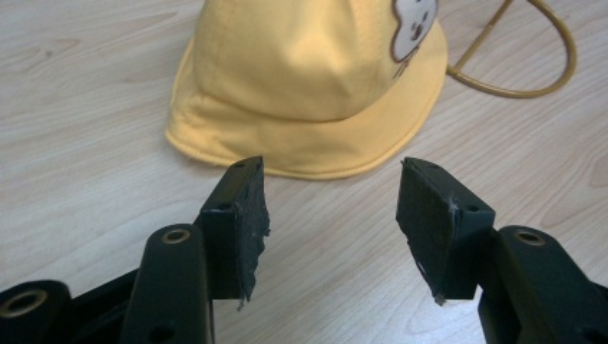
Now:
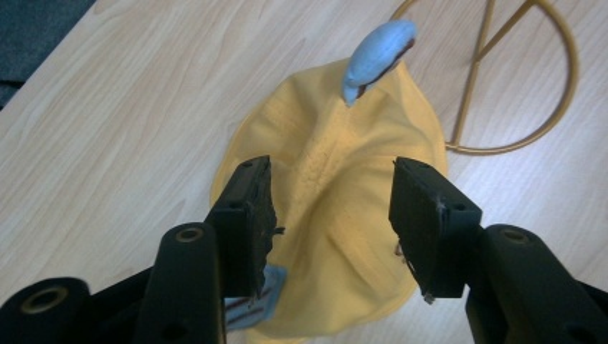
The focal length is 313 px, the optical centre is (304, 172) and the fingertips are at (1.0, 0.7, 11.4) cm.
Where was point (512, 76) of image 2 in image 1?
[517, 50]
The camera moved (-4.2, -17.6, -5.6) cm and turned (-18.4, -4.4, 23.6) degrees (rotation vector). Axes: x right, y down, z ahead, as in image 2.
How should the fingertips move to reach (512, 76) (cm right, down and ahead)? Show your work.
In image 1: (517, 50)
Lens distortion: small
With the camera's turn undone = (517, 50) rotated by (18.4, 4.4, -23.6) degrees = (504, -217)
Parallax in y = -217 − 76 = -293 px
Pixels from centre = -217 − 172 = -389 px
Depth = (focal length × move down − pixels from centre × move ahead) / parallax = (313 × (-17.6) − (-389) × (-5.6)) / (-293) = (-5508.8 − 2178.4) / (-293) = -7687.2 / (-293) = 26.2 cm
Right of the camera ≈ 17.7 cm
Down from the camera ≈ -8.1 cm
From the fingertips = (right, down, depth) − fingertips = (17.7, -8.1, 26.2) − (1.0, 0.7, 11.4) = (16.7, -8.8, 14.8) cm
Between the fingers? no
